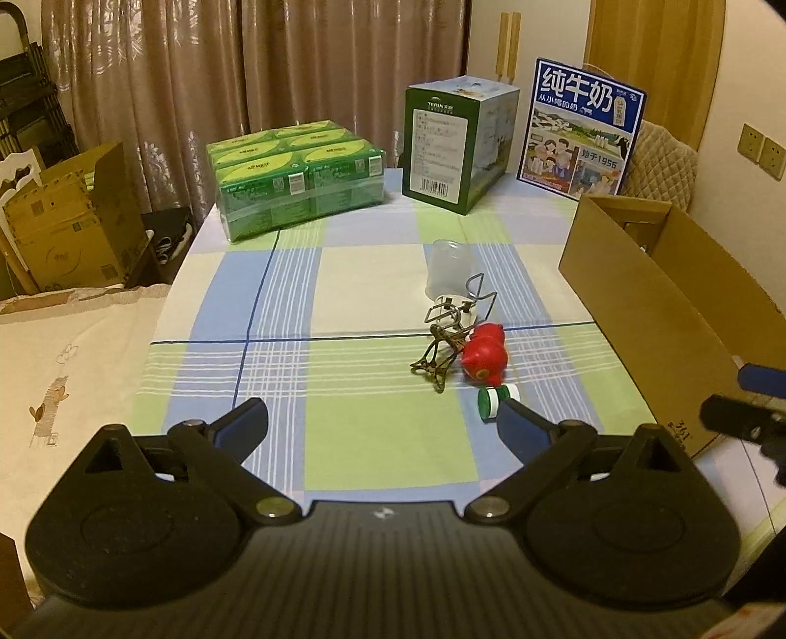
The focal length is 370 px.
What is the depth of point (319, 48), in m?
1.18
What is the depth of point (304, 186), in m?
0.52
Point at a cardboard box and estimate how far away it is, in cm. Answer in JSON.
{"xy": [678, 309], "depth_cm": 27.8}
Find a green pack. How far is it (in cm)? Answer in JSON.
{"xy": [345, 178], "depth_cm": 54.6}
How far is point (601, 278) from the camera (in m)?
0.41
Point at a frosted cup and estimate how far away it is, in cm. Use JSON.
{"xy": [451, 258], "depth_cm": 40.0}
